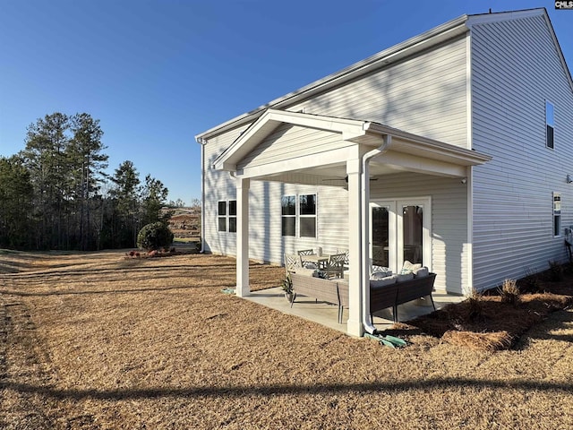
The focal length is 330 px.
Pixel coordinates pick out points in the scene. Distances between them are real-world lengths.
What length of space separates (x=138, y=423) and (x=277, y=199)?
34.3 ft

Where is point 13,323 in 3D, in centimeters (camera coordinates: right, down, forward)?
(-459, 183, 555)

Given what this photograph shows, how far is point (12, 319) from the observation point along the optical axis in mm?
5797

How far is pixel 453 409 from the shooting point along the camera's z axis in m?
2.95

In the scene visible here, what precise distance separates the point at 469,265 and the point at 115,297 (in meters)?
7.93

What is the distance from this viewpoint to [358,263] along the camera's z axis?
15.9 feet

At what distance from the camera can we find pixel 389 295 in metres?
5.27

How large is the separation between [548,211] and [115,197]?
80.7 ft

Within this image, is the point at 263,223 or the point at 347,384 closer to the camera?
the point at 347,384

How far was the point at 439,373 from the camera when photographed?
3.66 metres

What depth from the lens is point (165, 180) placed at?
975 inches

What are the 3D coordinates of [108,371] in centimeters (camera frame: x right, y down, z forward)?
(-202, 178, 376)

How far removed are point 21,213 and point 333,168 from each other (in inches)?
818

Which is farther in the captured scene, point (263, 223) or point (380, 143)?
point (263, 223)

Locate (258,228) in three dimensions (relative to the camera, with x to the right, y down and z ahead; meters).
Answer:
(-1.18, 0.58, 13.86)

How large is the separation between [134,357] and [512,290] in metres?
6.80

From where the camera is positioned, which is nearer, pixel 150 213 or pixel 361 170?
pixel 361 170

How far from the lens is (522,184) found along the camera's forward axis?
31.2ft

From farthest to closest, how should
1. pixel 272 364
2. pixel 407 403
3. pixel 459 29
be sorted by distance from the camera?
pixel 459 29 > pixel 272 364 > pixel 407 403

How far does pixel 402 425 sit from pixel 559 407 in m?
1.53

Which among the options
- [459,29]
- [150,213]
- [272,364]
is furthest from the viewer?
[150,213]

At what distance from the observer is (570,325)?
529 cm

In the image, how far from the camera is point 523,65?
9.52 m
